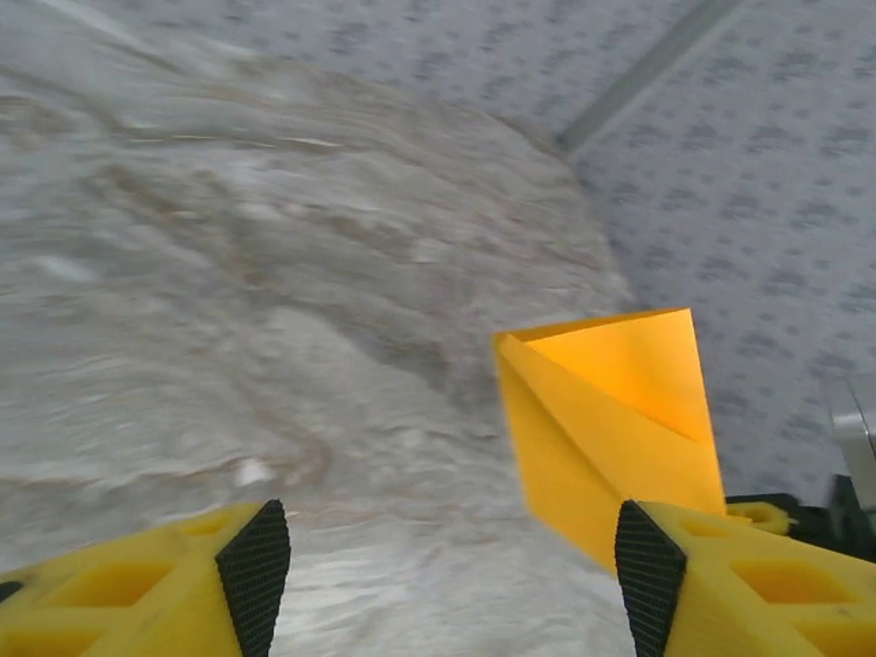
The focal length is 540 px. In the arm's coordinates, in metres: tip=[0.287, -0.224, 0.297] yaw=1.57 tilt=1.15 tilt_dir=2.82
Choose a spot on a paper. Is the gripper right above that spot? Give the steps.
Paper: at (609, 411)
Going straight down, the gripper lands at: (150, 637)
Error right in the picture ≈ 0.114 m
Error up in the picture ≈ 0.074 m
Picture right, in the arm's axes = (cos(yaw), sin(yaw)) = (cos(1.57), sin(1.57)) = (0.001, 1.000)
Picture up, in the arm's axes = (-sin(yaw), cos(yaw)) = (-1.000, 0.001)
Move = error right × picture right + error up × picture up = 0.114 × (0.001, 1.000) + 0.074 × (-1.000, 0.001) = (-0.074, 0.114) m
Goal = tip + move = (0.287, -0.224) + (-0.074, 0.114) = (0.213, -0.110) m
Distance to move = √((-0.074)² + 0.114²) = 0.136 m
Lined up (within 0.02 m)? 0.136 ≥ 0.02, so no
